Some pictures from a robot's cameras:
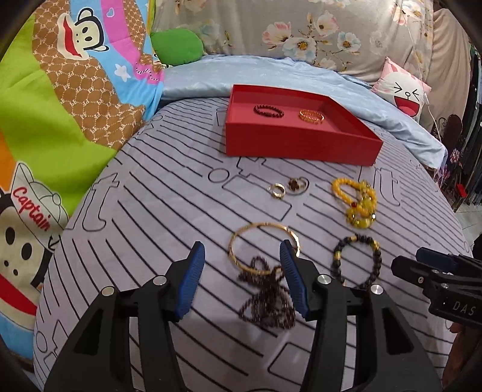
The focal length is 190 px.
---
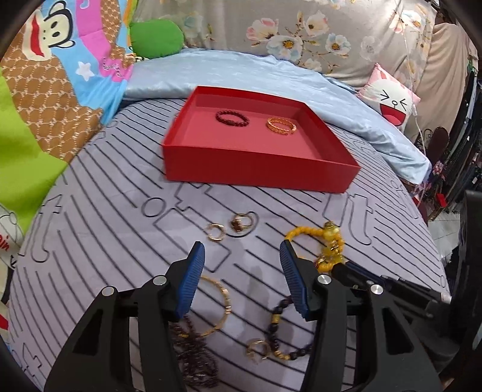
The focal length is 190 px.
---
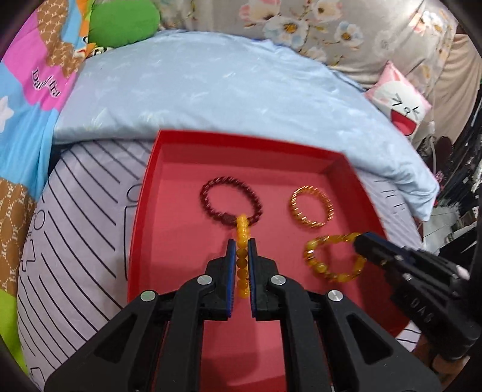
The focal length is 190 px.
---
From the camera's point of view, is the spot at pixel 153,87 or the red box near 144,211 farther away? the spot at pixel 153,87
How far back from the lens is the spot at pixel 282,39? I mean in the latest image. Looks like 67.0 cm.
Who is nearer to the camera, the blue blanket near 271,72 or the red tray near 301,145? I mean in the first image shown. the red tray
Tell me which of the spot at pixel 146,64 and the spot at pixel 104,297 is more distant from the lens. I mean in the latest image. The spot at pixel 146,64 is the more distant one.
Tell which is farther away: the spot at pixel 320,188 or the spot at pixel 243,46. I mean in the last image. That's the spot at pixel 243,46.
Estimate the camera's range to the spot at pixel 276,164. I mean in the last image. Depth: 23.1 cm.
